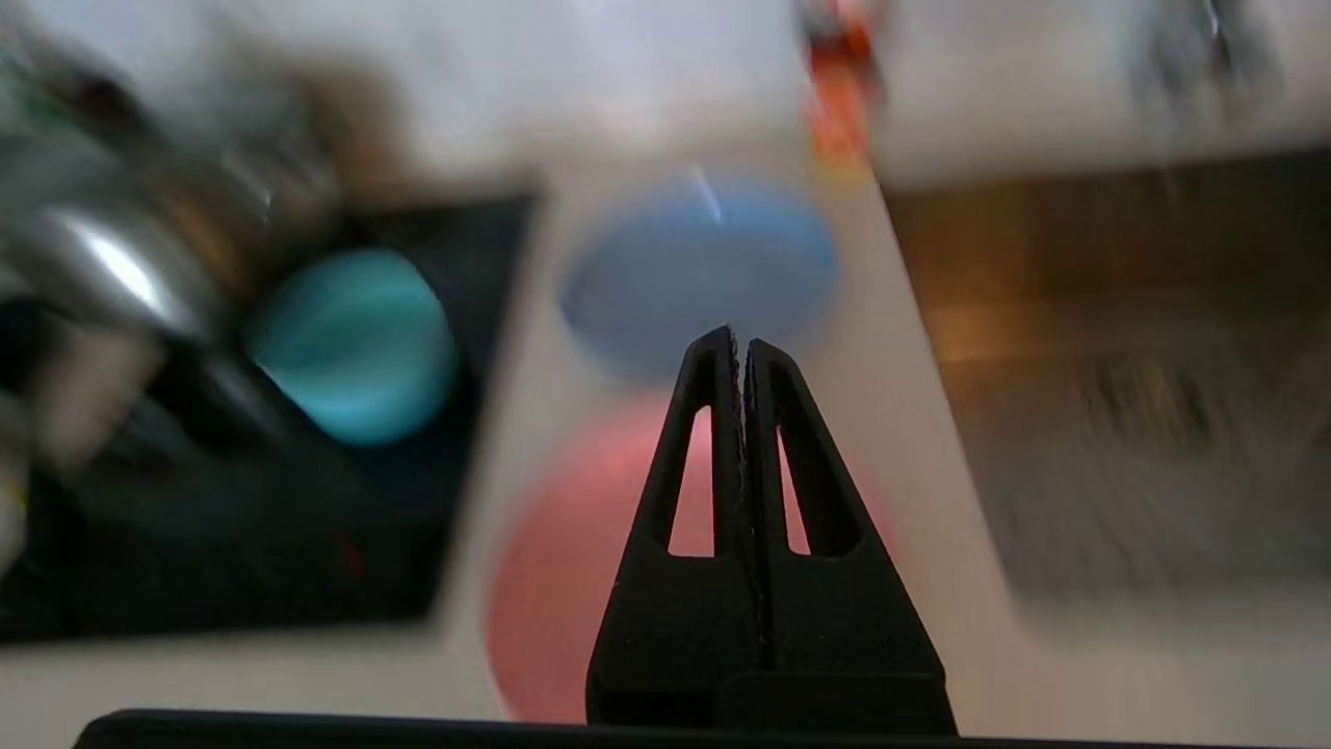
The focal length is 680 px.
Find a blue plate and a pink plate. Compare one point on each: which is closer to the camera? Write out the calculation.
Blue plate: at (700, 266), depth ≈ 52.7 cm
Pink plate: at (577, 583), depth ≈ 36.1 cm
Comparison: 36.1 < 52.7
Closer to the camera: pink plate
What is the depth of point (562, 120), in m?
0.672
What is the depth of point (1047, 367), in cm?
68.7
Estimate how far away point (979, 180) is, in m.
0.592
